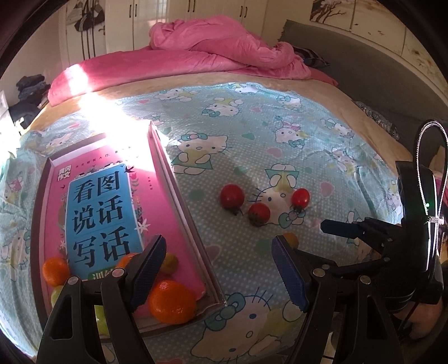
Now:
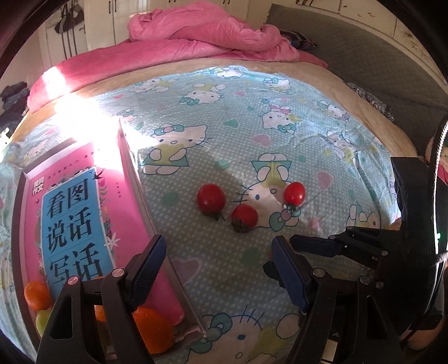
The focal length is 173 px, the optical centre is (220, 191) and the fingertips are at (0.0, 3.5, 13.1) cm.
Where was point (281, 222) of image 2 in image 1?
[288, 221]
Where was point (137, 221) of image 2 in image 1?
[168, 210]
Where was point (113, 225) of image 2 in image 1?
[145, 213]
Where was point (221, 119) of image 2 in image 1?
[239, 131]
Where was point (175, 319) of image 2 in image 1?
[198, 293]
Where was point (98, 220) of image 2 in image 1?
[130, 207]
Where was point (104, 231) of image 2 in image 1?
[135, 217]
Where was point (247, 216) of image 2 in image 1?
[262, 212]
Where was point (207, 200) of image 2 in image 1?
[229, 197]
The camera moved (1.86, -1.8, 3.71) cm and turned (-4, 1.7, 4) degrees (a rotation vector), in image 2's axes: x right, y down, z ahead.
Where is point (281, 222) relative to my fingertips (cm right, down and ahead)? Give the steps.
In image 1: (288, 221)
Lens distortion: small
Without the rotation = (288, 221) rotated by (4, -1.7, -4) degrees = (283, 204)
Shift in y = 204 − 222 = -18 px
Pixels from centre = 204 − 191 = 13 px
Depth = (focal length × move down − pixels from centre × move ahead) ÷ shift = (173 × (-1.8) − 13 × 3.71) ÷ (-18) = (-311.4 − 48.23) ÷ (-18) = -359.63 ÷ (-18) = 20.0 cm
Right of the camera ≈ 7.4 cm
Down from the camera ≈ 3.7 cm
Offset = (right, down, depth) − fingertips = (7.4, 3.7, 20.0) − (0.0, 3.5, 13.1) = (7.4, 0.2, 6.9) cm
Would the fingertips close on that exact spot? no
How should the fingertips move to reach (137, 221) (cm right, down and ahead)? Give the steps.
In image 1: (168, 210)
Lens distortion: too large to triangulate
Estimated depth ≈ 16.7 cm
Right of the camera ≈ -8.8 cm
Down from the camera ≈ 3.1 cm
Offset = (right, down, depth) − fingertips = (-8.8, 3.1, 16.7) − (0.0, 3.5, 13.1) = (-8.8, -0.4, 3.6) cm
Would the fingertips close on that exact spot? no
